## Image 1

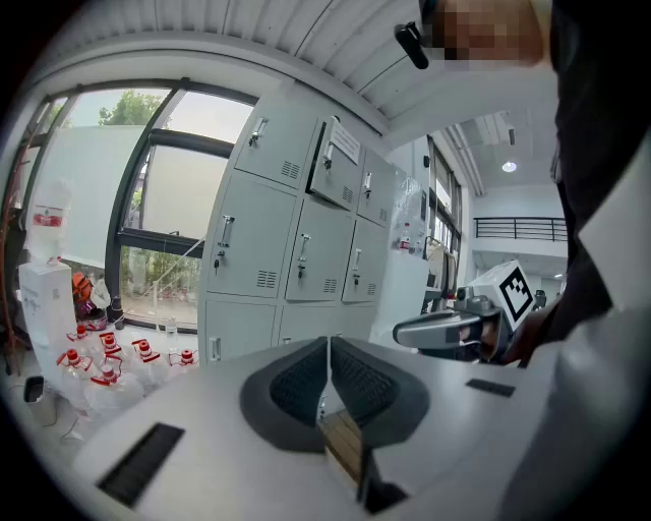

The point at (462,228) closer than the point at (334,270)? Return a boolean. false
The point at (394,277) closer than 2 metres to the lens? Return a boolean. true
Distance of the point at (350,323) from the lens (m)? The z-distance from the camera to the point at (350,323) is 0.790 metres.
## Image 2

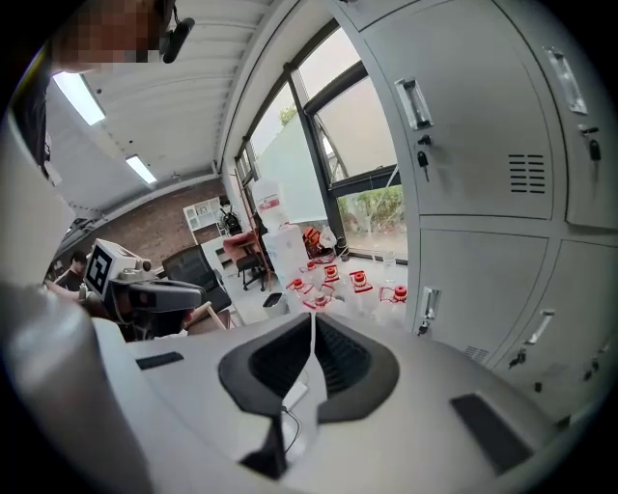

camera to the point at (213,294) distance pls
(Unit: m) In camera coordinates, the point at (213,294) has a depth of 1.314 metres.
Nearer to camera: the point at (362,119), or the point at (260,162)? Between the point at (362,119) and the point at (260,162), the lens is nearest to the point at (362,119).
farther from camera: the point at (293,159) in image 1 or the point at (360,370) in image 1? For the point at (293,159) in image 1 versus the point at (360,370) in image 1, the deeper object is the point at (293,159) in image 1.
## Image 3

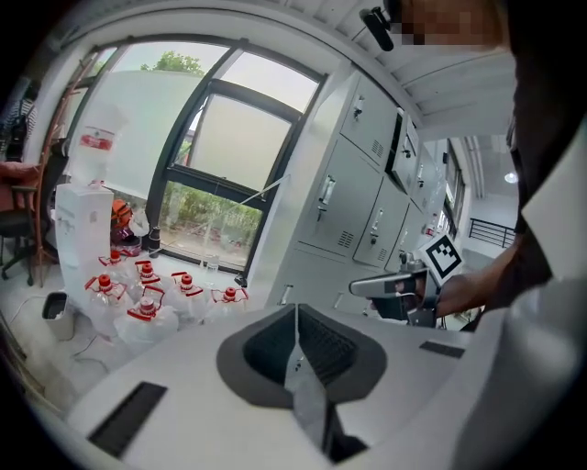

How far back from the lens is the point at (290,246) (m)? The point at (290,246) appears at a camera distance of 0.499 metres.
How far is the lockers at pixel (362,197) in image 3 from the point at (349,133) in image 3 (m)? The 3D distance between the lockers at pixel (362,197) in image 3 and the point at (349,133) in image 3 comes to 0.273 metres.
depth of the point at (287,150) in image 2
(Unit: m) Measured from the camera, the point at (287,150) in image 2 is 1.671 metres away.
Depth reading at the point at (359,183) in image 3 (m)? The point at (359,183) in image 3 has a depth from the camera of 0.525 metres.
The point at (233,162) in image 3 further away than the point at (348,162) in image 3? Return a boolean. true
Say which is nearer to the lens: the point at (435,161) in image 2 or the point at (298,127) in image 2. Comparing the point at (435,161) in image 2 with the point at (298,127) in image 2, the nearer to the camera is the point at (435,161) in image 2.
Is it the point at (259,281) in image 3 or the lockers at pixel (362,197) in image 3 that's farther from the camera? Depth comparison of the point at (259,281) in image 3 and the lockers at pixel (362,197) in image 3: the farther is the point at (259,281) in image 3.
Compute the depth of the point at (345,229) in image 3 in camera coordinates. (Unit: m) The distance between the lens and the point at (345,229) in image 3 is 0.556 metres.
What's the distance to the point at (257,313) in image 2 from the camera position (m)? Measured from the camera, the point at (257,313) in image 2 is 1.591 metres away.
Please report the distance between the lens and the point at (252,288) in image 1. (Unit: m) The camera sees the point at (252,288) in image 1 at a depth of 0.534 metres.
